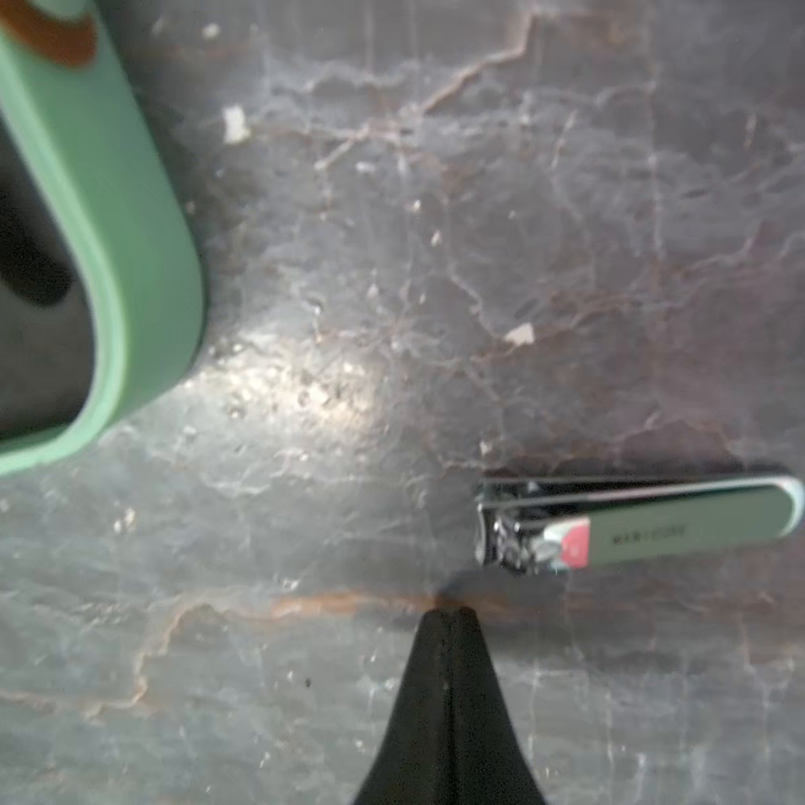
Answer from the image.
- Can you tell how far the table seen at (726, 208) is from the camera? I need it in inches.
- roughly 2.7 inches
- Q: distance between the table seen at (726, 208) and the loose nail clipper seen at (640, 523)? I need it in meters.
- roughly 0.048 meters
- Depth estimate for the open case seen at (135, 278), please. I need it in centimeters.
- roughly 6.6 centimeters
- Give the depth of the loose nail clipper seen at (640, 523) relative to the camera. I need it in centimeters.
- roughly 7.7 centimeters
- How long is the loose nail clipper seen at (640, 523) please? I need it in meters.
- roughly 0.059 meters
